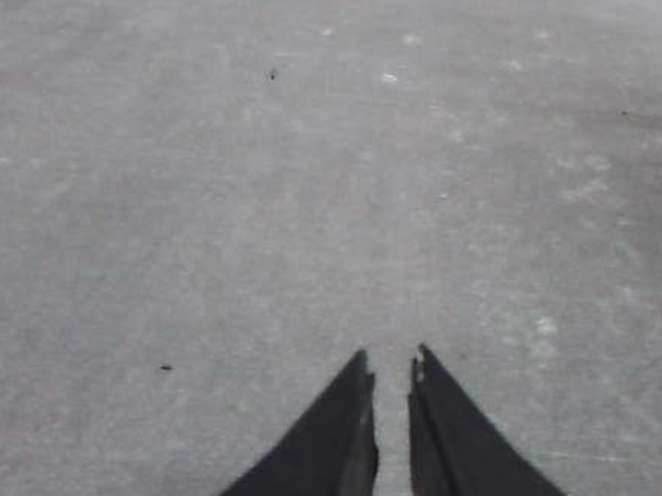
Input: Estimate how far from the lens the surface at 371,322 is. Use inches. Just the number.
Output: 11.2
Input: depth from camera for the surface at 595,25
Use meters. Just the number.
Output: 0.579
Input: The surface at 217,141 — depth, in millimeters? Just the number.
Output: 387
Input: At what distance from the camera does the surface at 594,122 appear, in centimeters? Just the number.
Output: 43.6
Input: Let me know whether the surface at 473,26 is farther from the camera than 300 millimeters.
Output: yes
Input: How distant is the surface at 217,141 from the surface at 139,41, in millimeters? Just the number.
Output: 143
